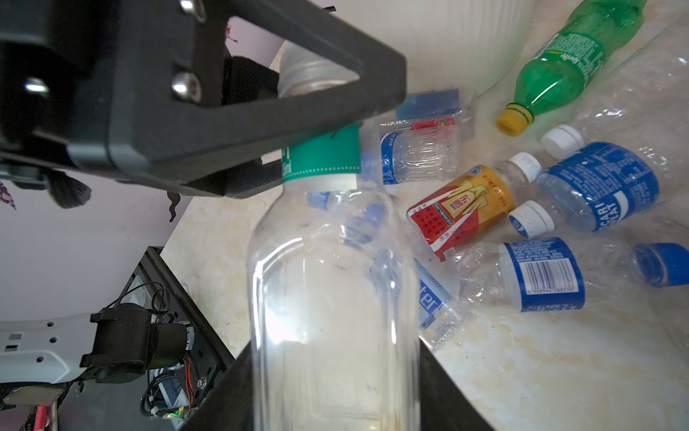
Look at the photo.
Q1. Is it true that the green bottle at (604, 23) is anywhere but the right half of the image?
A1. no

Q2. Does the green bottle at (604, 23) fall inside the right half of the frame?
A2. yes

